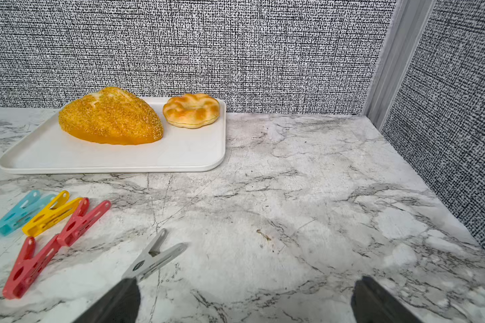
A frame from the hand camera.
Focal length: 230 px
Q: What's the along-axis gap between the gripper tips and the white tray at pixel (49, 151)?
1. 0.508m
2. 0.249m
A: 2.
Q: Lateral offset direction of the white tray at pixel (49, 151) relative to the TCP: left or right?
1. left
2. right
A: 1.
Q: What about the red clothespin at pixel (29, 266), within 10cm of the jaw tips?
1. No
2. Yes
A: 1.
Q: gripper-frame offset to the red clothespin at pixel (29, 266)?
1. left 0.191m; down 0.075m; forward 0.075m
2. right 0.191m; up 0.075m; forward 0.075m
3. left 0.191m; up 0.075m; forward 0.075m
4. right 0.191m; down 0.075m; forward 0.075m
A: 1.
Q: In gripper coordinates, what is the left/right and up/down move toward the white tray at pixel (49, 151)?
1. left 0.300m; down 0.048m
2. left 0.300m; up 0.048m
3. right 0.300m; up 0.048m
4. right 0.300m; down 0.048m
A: 1.
